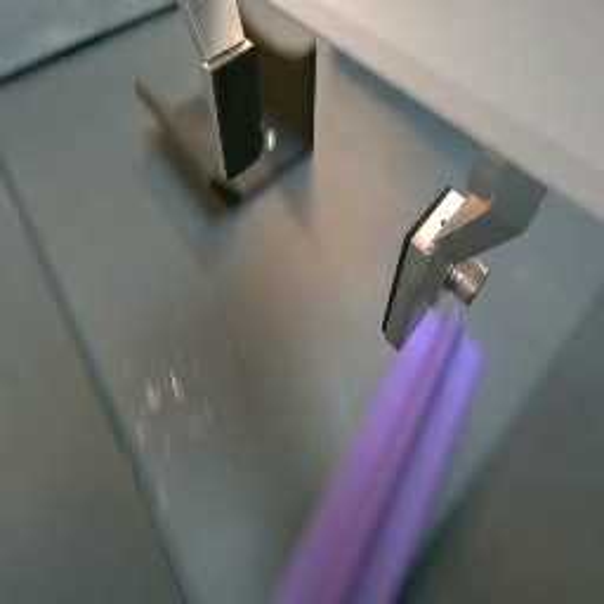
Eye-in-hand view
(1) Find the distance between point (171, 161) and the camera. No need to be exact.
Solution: Point (171, 161) sits about 0.33 m away.
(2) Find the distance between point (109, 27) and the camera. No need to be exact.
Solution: Point (109, 27) sits about 0.42 m away.
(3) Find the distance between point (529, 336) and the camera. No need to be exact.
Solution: Point (529, 336) sits about 0.25 m away.
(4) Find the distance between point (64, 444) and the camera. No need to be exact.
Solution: Point (64, 444) sits about 0.19 m away.
